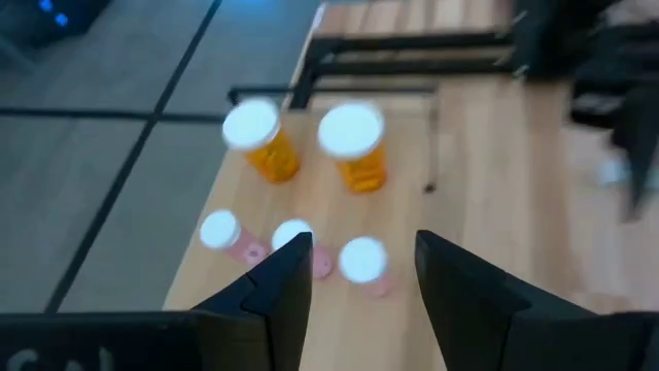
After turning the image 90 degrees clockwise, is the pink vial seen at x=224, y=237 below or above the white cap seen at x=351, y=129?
above

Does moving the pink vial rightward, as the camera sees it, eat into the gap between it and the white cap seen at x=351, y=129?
yes

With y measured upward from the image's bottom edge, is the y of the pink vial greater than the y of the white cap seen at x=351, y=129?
no

